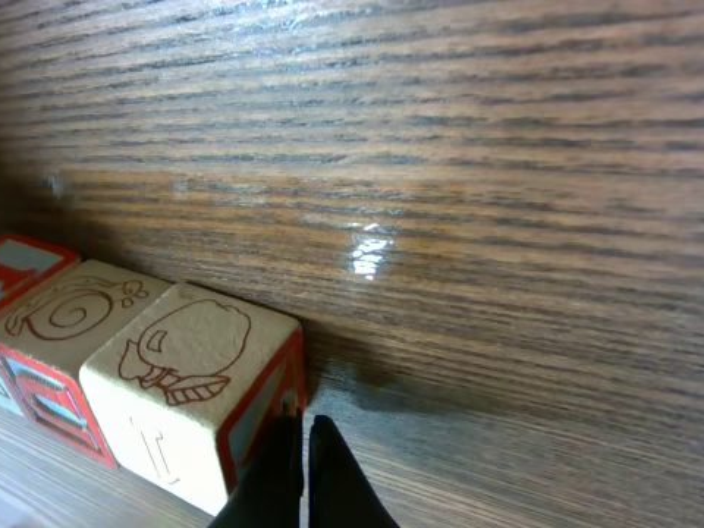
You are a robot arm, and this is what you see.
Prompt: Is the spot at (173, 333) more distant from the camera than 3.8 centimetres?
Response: yes

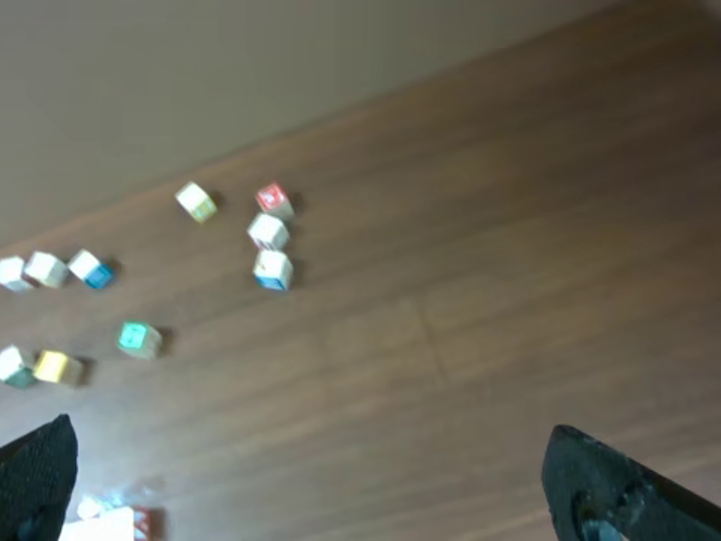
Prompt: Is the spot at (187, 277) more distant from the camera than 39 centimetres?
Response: yes

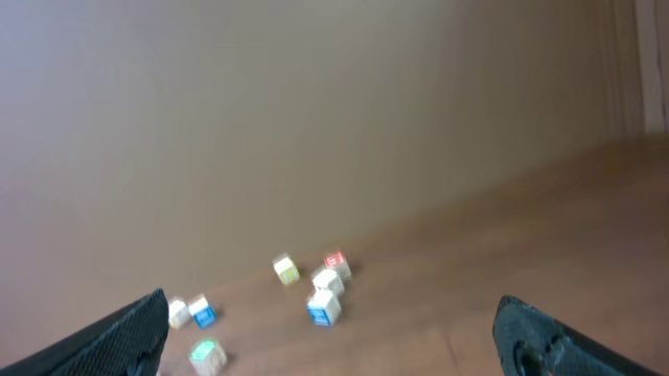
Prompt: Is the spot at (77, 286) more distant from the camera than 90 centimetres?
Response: no

